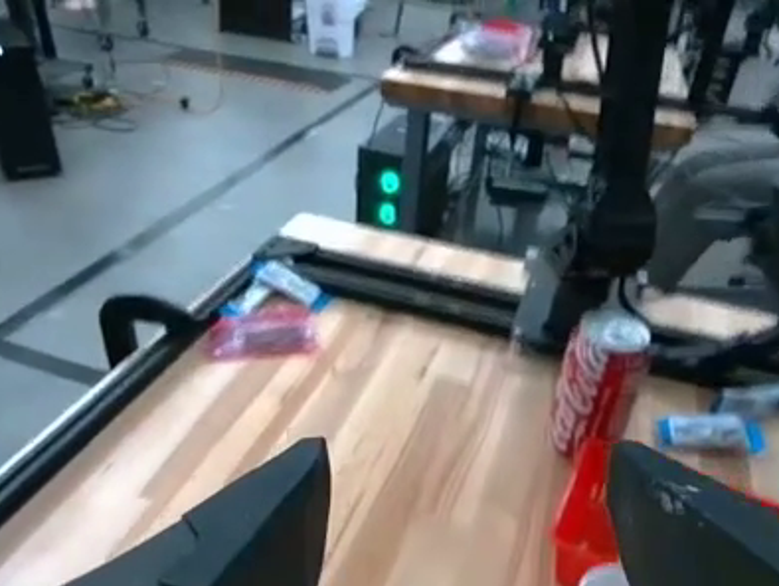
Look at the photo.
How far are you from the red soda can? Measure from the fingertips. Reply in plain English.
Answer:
That's about 15.9 inches.
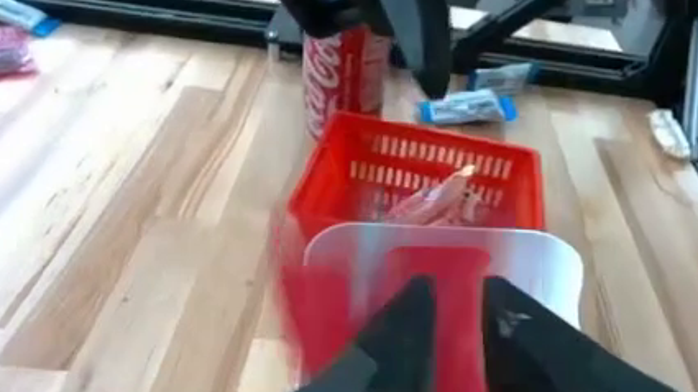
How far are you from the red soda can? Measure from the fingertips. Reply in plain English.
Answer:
That's about 12.1 inches.
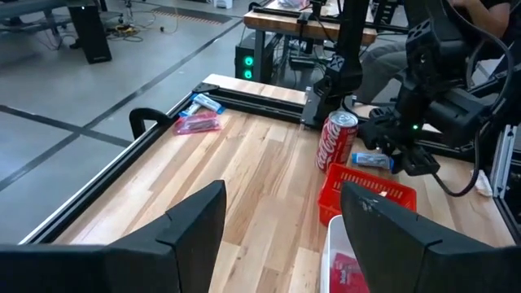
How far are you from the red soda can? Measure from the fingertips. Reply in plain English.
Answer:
That's about 15.8 inches.
